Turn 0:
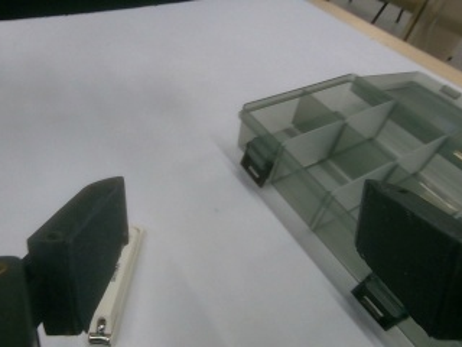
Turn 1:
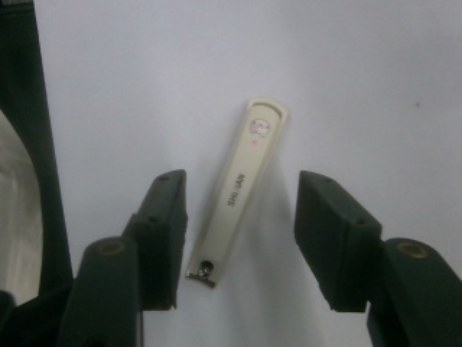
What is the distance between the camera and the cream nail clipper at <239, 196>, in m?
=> 0.118 metres.
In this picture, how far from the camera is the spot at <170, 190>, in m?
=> 0.085 metres.
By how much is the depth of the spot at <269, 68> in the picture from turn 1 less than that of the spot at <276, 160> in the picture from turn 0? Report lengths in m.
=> 0.095 metres.
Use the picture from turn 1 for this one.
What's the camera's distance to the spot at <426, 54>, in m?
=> 0.129 metres.
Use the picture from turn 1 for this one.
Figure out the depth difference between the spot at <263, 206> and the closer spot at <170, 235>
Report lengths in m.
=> 0.048 metres.
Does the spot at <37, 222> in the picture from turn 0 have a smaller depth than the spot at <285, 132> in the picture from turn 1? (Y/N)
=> N.
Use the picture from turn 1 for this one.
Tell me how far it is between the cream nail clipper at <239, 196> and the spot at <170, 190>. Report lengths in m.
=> 0.039 metres.
